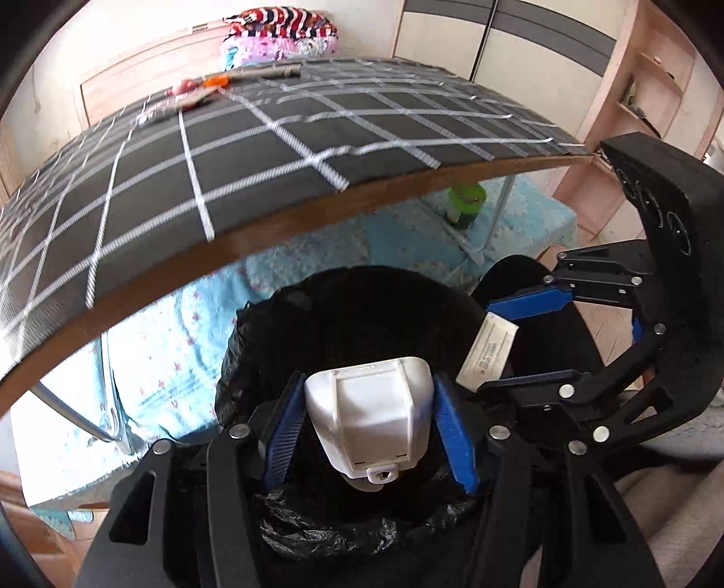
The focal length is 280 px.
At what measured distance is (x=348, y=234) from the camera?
44.7 centimetres

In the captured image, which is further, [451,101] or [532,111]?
[532,111]

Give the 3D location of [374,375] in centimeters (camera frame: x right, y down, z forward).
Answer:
(0.2, 2.5, 10.2)

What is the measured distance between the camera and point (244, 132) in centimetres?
11.4

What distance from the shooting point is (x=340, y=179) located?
0.09 m

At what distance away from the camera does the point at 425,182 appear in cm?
11.0

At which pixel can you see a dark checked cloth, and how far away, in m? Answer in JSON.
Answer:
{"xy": [272, 149], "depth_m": 0.104}

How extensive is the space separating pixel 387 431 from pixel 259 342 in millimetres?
115

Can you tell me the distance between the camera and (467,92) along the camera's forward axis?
0.830 feet

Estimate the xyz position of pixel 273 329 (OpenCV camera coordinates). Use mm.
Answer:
(-67, 14, 186)

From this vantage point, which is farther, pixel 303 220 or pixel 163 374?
pixel 163 374

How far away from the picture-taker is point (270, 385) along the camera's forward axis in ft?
0.58

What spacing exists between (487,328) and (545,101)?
1761 millimetres

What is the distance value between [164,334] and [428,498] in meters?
0.39

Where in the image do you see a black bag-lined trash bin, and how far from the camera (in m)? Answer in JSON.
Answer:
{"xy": [362, 307], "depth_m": 0.250}

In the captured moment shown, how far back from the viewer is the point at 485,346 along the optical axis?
15.8cm

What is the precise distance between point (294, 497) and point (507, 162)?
254 mm

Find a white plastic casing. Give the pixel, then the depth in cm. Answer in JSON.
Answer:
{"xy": [368, 420], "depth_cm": 9.2}

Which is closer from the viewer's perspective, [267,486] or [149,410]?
[267,486]

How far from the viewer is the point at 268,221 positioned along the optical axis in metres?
0.08

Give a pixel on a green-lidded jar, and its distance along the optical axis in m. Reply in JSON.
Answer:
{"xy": [466, 204], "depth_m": 0.459}
